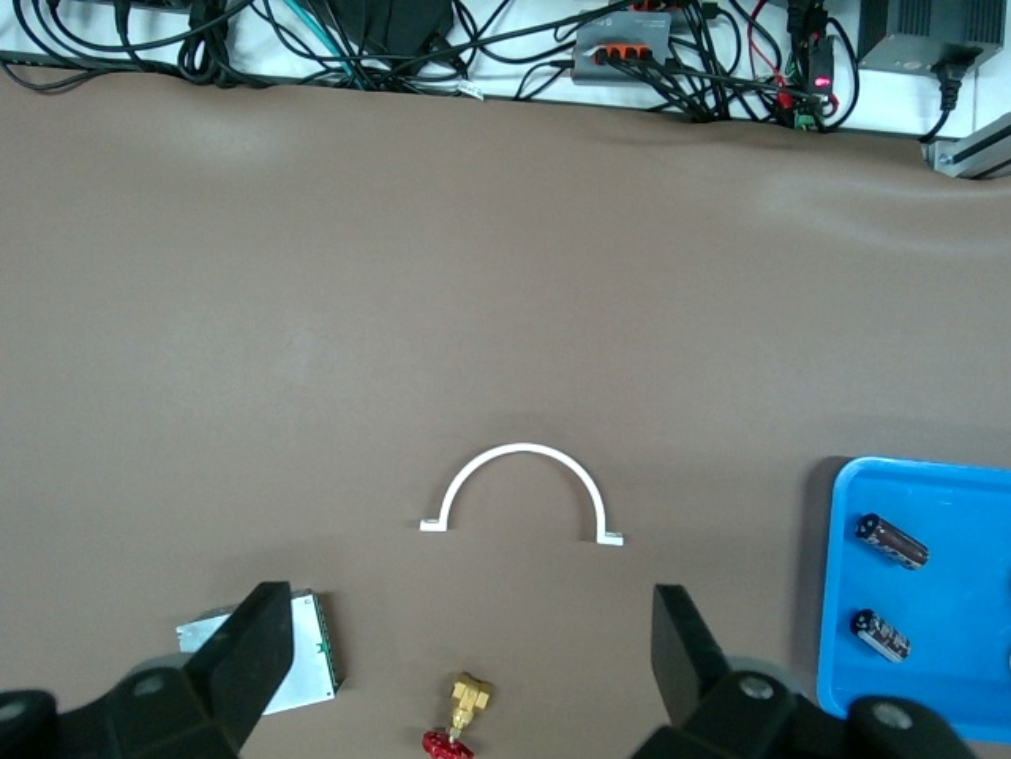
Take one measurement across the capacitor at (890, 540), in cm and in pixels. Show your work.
True span ≈ 7.0 cm
Edge pixels: (860, 521), (924, 562)
Apparent span = √((924 − 860)² + (562 − 521)²) = 76 px
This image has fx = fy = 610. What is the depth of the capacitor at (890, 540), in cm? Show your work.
Depth = focal length × true span ÷ apparent span = 610 × 7.0 ÷ 76 = 56.2 cm
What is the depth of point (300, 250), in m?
0.625
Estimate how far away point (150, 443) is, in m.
0.610
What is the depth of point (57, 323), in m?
0.612
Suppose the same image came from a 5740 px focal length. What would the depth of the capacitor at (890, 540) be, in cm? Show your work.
Depth = focal length × true span ÷ apparent span = 5740 × 7.0 ÷ 76 = 528.7 cm
